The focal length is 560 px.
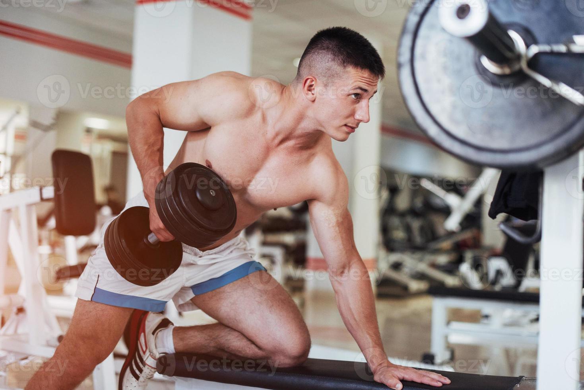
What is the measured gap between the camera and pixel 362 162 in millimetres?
6660

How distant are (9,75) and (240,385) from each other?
4810 mm

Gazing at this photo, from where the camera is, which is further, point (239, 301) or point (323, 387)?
point (239, 301)

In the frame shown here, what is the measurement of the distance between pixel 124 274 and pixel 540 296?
3.77 ft

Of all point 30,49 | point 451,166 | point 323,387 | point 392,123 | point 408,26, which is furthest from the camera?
point 451,166

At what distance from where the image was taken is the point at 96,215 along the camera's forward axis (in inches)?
129

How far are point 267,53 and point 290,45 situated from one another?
0.51 m

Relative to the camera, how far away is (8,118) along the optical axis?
5527mm

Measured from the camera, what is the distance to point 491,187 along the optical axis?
35.5 feet

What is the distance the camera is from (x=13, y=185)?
575cm

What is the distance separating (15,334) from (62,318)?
4.52 ft

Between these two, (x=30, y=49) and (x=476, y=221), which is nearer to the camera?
(x=30, y=49)

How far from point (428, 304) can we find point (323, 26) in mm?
3422

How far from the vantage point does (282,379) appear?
167 centimetres

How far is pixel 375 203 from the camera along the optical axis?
6.96m

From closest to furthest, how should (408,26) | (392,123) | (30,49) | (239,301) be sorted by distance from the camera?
(408,26) < (239,301) < (30,49) < (392,123)

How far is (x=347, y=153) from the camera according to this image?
669cm

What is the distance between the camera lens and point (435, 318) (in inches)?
127

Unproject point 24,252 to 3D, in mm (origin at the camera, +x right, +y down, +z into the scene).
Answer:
(-1391, 300, 2885)

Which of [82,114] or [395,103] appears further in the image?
[395,103]

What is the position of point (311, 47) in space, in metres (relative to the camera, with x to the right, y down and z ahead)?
(0.06, -0.44, 1.68)

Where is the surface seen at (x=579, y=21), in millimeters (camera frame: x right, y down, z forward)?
(614, -370, 1186)

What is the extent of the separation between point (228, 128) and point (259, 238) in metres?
4.51
